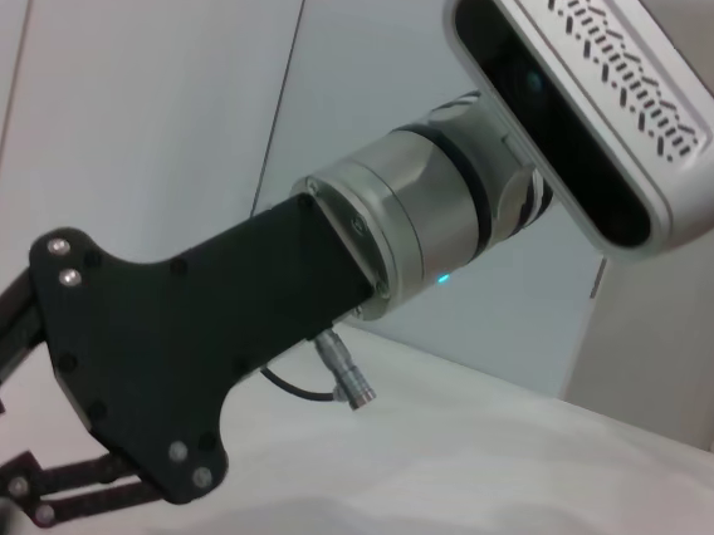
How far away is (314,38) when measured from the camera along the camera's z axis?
0.832 m

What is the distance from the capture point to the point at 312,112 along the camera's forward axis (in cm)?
84.1

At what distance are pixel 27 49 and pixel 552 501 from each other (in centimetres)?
45.6

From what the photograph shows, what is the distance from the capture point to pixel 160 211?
69.6 cm

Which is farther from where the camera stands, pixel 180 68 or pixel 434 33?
pixel 434 33

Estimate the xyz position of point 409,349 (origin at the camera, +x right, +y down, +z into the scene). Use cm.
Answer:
(5.6, 8.8, 82.0)

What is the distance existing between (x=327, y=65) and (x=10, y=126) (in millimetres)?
402

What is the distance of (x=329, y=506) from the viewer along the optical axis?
16.70 inches

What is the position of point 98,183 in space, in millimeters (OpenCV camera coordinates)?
(-203, -66, 603)

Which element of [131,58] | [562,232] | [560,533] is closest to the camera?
[560,533]

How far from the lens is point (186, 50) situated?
2.138 feet

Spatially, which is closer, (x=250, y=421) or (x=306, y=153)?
(x=250, y=421)

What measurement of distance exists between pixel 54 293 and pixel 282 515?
217 millimetres

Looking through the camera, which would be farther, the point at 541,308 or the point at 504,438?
the point at 541,308

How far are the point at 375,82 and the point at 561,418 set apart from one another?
1.288 ft

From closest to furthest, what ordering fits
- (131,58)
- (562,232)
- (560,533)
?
1. (560,533)
2. (131,58)
3. (562,232)

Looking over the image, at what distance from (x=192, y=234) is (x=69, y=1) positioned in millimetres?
292

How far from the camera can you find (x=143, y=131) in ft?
2.078

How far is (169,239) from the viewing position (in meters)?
0.726

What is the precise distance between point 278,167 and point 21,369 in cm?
42.9

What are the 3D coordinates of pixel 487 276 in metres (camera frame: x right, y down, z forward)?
(0.136, 0.010, 0.803)

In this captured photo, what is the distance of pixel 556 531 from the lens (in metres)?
0.473

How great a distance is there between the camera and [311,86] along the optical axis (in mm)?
839
